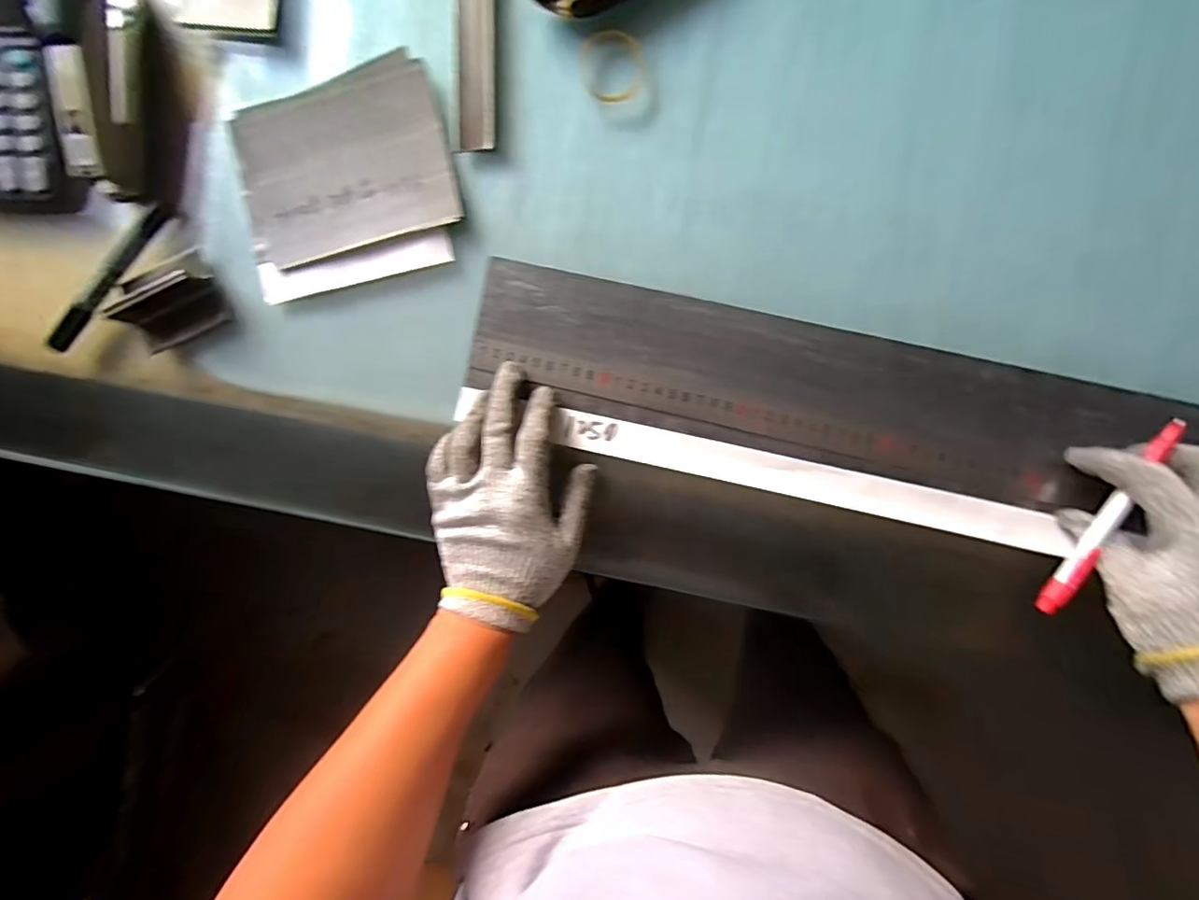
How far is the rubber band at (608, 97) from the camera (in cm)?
39.4
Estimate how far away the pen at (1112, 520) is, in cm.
35.1
